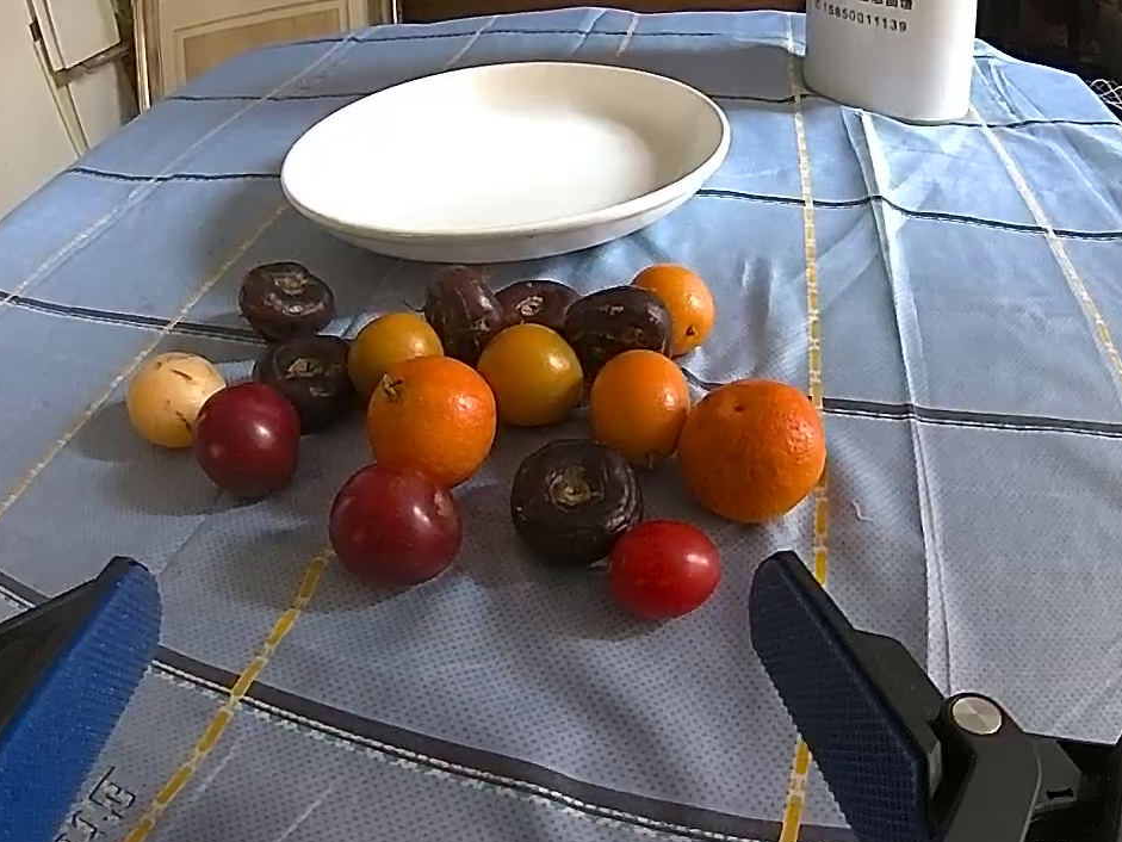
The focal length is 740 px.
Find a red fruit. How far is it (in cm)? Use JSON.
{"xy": [390, 524], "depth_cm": 20.7}
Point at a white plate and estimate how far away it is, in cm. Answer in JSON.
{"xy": [489, 163], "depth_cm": 44.6}
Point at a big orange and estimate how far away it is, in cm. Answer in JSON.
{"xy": [754, 438], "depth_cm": 20.4}
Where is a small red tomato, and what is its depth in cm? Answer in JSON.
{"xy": [662, 562], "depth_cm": 19.1}
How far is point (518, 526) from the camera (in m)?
0.221
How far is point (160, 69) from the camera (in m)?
1.474
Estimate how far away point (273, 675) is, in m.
0.200
